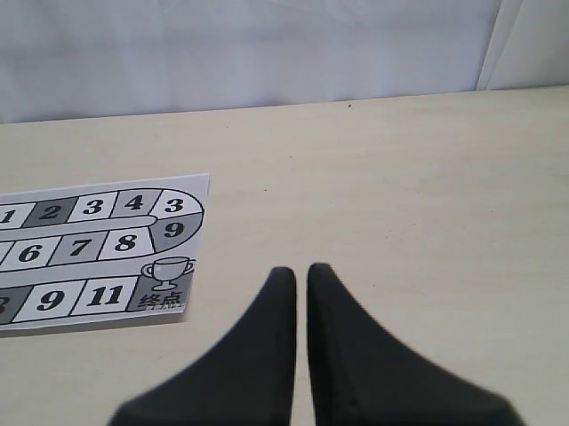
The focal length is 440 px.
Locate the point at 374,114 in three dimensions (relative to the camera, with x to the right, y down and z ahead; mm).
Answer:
(132, -117, 636)

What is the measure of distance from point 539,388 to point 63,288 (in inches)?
14.69

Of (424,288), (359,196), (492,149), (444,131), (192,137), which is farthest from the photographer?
(192,137)

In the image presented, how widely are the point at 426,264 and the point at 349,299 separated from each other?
0.309 m

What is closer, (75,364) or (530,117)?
(75,364)

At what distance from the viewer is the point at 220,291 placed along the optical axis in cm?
37.1

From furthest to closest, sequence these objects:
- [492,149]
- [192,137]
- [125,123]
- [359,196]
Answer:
[125,123] > [192,137] > [492,149] > [359,196]

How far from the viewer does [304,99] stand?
2.233ft

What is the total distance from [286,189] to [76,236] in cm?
22.3

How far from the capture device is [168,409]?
0.174 feet

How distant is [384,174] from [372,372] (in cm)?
45.2

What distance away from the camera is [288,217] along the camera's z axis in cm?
44.8

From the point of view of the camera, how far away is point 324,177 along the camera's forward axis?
0.506 metres

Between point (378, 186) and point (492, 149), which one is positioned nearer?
point (378, 186)

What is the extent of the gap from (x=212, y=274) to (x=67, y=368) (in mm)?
128

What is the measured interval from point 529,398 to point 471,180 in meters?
0.252

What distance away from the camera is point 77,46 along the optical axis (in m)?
0.629

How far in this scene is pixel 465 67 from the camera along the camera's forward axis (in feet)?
2.141

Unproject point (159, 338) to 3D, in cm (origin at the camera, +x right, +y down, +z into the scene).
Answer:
(-9.5, 11.0, 33.6)

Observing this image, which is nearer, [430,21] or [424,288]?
[424,288]

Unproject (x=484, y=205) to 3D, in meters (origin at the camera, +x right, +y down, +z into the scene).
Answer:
(0.201, 0.011, 0.443)

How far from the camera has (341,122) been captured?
619 mm

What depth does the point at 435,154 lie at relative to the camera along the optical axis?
20.85 inches
